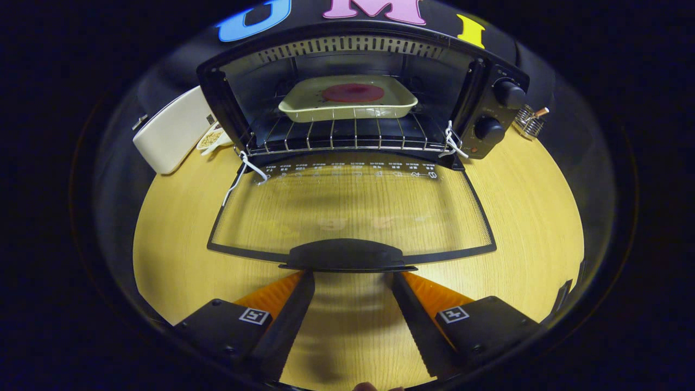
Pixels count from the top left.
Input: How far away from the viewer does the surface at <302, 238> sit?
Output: 16.9 centimeters from the camera.
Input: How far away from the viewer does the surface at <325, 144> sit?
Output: 18.1 centimeters from the camera.
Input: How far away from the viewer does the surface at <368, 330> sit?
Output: 12.1 centimeters from the camera.
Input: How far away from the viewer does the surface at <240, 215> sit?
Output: 18.4 centimeters from the camera.
